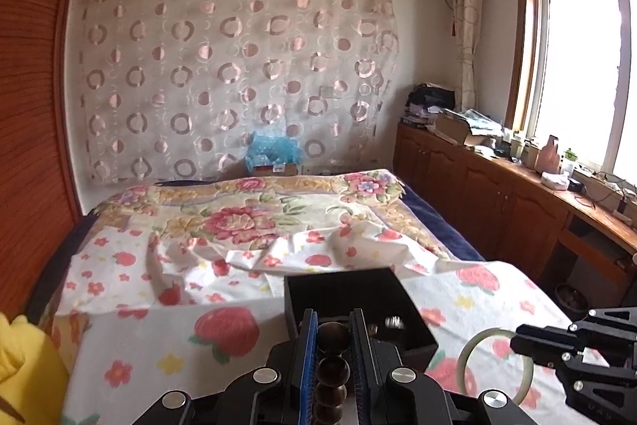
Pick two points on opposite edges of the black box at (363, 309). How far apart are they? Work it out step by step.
Actual span ≈ 15.7 cm
Opposite edges: (284, 289), (426, 325)
Span in the image = sqrt((426 - 284)^2 + (325 - 289)^2) = 146 px
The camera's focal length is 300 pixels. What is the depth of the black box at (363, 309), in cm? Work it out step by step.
Depth = focal length * actual span / span in the image = 300 * 15.7 / 146 = 32.3 cm
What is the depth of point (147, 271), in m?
0.761
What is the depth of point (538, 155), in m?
1.365
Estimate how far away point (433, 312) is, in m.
0.373
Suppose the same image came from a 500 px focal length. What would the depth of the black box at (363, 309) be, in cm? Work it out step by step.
Depth = focal length * actual span / span in the image = 500 * 15.7 / 146 = 53.8 cm
